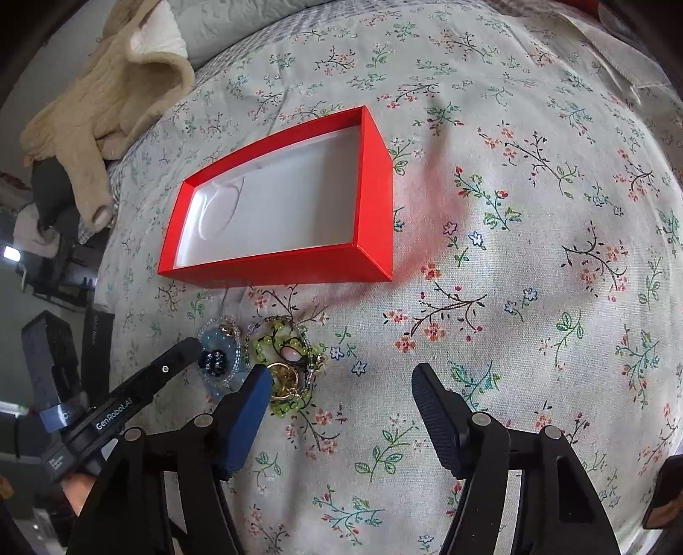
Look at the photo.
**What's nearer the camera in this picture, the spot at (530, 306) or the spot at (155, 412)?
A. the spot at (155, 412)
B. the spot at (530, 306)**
B

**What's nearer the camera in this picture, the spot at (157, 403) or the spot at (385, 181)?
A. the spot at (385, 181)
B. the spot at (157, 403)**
A

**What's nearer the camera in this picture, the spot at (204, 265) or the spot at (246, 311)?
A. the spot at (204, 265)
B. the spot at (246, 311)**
A

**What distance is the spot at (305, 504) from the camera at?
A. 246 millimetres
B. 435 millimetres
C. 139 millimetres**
C

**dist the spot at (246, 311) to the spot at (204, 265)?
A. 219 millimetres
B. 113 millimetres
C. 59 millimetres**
C

